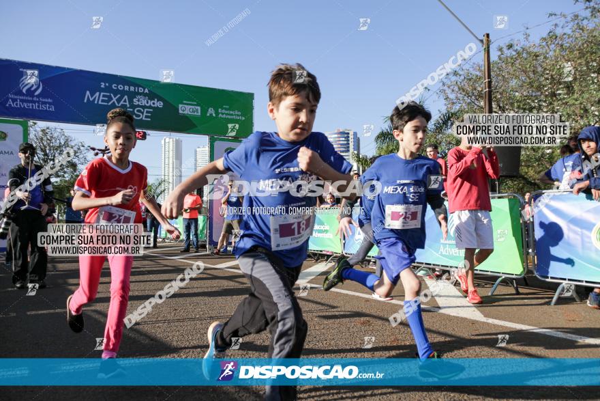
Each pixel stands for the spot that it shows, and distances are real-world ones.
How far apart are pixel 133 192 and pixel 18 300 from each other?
4491 millimetres

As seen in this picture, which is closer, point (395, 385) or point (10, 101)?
point (395, 385)

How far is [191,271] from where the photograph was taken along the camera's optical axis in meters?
9.12

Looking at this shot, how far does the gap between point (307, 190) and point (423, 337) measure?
1422 millimetres

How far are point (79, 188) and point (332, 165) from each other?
213cm

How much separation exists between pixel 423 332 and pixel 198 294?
4255 mm

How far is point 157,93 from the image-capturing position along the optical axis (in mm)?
16109

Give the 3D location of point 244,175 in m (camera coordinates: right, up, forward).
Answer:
(-0.35, 0.16, 2.65)

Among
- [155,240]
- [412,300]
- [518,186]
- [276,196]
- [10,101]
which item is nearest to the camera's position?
[276,196]

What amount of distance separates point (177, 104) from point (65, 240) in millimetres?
9658

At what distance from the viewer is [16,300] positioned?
6098mm

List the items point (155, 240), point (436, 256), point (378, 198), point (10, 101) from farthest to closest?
point (155, 240), point (10, 101), point (436, 256), point (378, 198)

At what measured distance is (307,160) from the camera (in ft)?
7.34

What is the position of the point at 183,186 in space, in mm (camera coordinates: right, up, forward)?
(-708, 87, 2537)

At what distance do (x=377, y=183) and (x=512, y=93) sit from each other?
797 inches

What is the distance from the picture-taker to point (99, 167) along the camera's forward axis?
11.3 feet

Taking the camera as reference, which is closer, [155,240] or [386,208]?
[386,208]

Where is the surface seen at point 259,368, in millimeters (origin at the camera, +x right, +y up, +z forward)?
(-276, -1142, 2836)

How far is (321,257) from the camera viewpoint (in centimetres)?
1222

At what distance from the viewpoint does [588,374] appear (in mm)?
2896

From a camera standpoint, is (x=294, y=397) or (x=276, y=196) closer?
(x=294, y=397)

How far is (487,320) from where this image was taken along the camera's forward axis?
15.1 feet

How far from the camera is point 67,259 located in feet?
42.3
